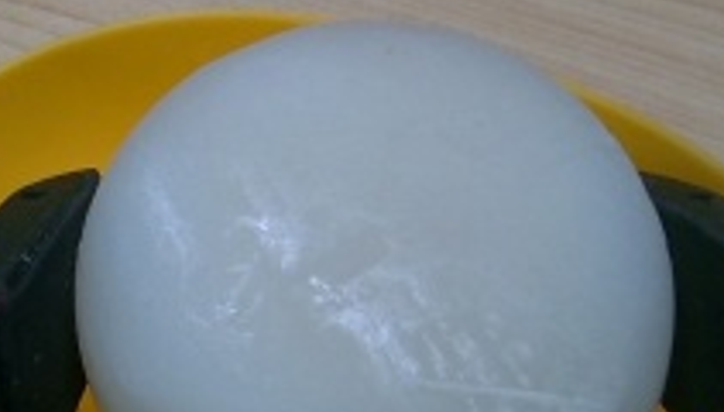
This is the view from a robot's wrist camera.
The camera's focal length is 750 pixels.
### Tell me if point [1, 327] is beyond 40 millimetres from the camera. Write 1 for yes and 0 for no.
1

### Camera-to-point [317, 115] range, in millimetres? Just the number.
76

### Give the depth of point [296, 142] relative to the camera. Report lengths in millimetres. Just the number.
74

